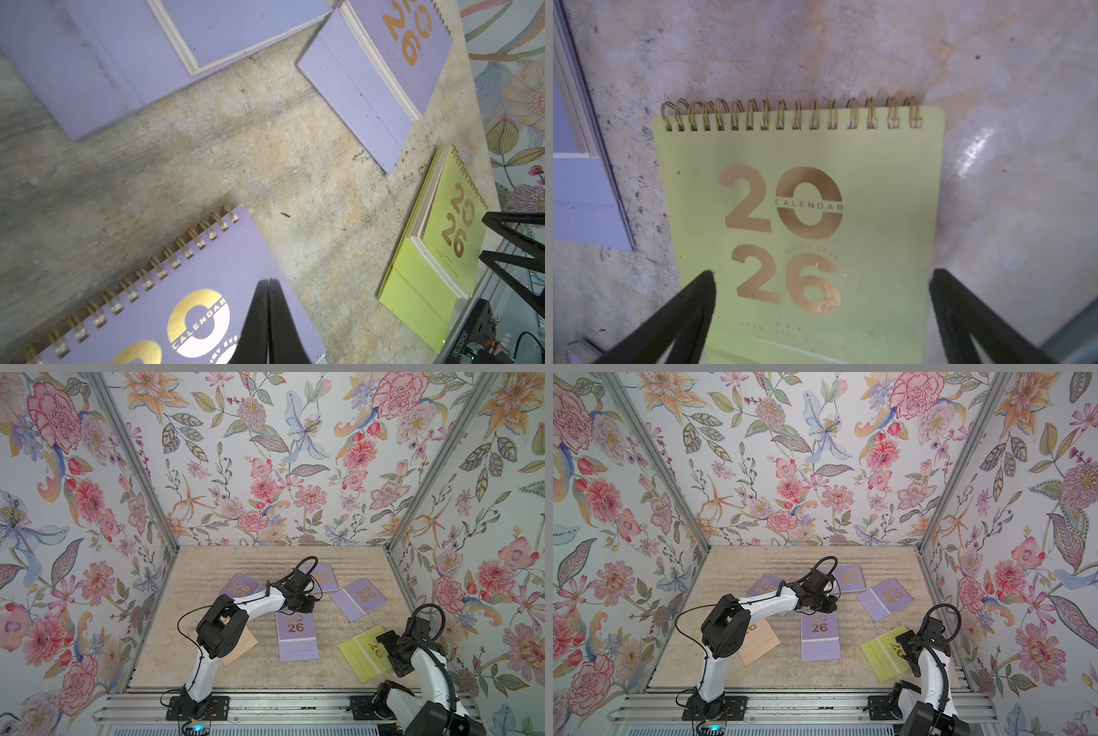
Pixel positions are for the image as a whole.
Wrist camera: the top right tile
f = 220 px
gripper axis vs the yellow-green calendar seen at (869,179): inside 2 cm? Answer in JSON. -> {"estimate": false}
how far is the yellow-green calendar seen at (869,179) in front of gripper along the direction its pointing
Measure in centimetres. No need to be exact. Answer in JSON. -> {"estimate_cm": 2}
